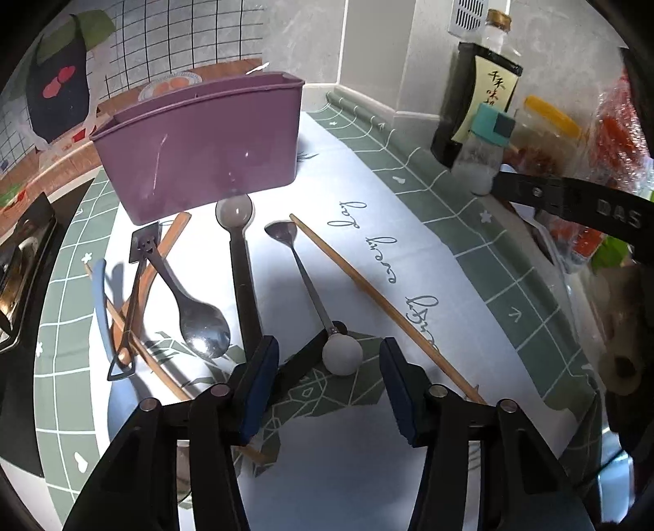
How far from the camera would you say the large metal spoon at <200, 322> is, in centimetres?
14.3 cm

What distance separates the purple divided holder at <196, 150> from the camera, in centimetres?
16.8 cm

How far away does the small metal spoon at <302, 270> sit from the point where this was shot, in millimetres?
176 mm

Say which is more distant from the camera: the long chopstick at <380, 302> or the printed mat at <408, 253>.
the printed mat

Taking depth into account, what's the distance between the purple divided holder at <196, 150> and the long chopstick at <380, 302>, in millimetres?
187 mm

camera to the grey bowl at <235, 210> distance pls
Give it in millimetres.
206 mm

